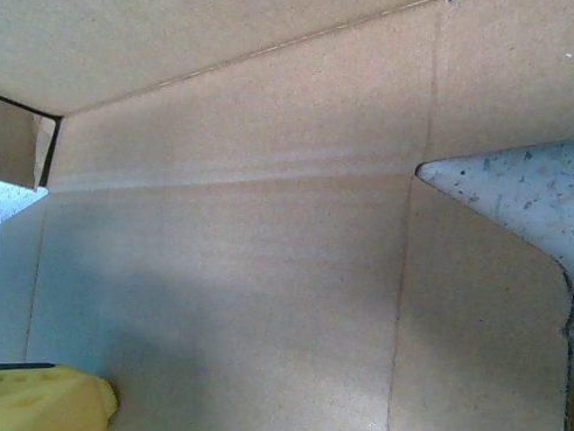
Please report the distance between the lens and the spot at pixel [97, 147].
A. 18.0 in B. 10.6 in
B
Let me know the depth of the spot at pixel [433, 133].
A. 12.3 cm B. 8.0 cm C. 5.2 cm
A
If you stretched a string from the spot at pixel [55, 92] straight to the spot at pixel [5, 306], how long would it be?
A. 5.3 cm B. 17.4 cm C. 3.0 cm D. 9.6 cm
B
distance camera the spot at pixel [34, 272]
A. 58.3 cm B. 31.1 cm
B
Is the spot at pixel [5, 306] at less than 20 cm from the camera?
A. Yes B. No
B
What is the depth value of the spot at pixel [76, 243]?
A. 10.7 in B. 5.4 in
A
